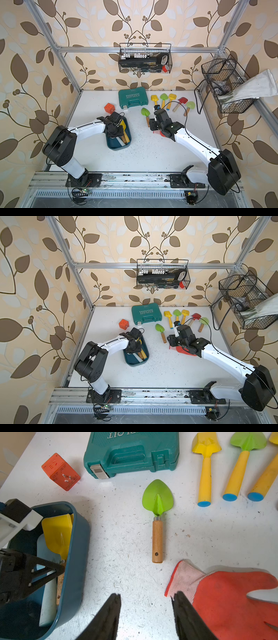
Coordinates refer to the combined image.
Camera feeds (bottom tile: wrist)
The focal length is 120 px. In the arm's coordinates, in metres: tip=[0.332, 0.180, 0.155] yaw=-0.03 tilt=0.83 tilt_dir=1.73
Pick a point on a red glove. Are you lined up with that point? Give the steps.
Red glove: at (236, 603)
Spot straight below the gripper: (159, 588)
Offset right in the image ≈ 0.121 m
Offset up in the image ≈ -0.017 m
Image right, in the arm's axes = (cos(yaw), sin(yaw)) = (cos(-0.03), sin(-0.03)) = (1.000, -0.030)
Image up, in the arm's axes = (-sin(yaw), cos(yaw)) = (0.030, 1.000)
Move = offset right × image right + offset up × image up = 0.121 × (1.000, -0.030) + (-0.017) × (0.030, 1.000) = (0.120, -0.021) m
Target = tip + move = (0.332, 0.180) + (0.120, -0.021) = (0.452, 0.159) m
Length of the move = √(0.120² + (-0.021)²) = 0.122 m
Lined up (within 0.02 m)? 0.122 ≥ 0.02, so no
